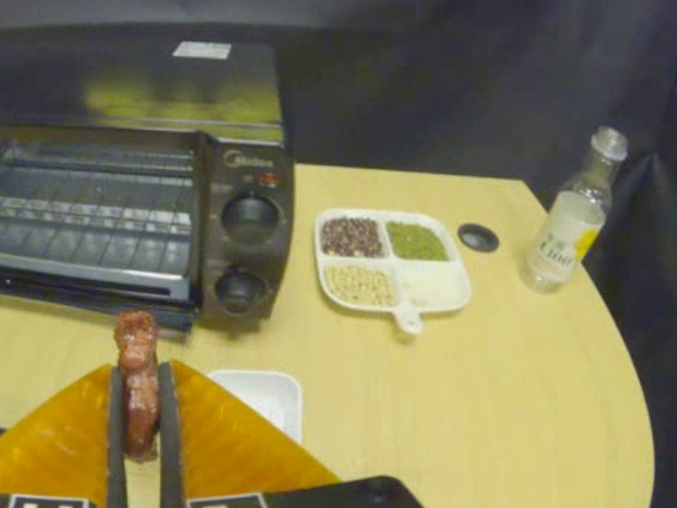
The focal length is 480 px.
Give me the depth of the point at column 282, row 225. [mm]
About 313 millimeters.
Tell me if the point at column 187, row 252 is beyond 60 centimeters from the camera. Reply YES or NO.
NO
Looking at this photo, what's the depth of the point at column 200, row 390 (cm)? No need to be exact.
The camera is 13 centimeters from the point at column 200, row 390.
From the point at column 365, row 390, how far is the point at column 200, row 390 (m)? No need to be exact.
Best guess: 0.27 meters.
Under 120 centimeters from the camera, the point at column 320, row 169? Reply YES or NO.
YES
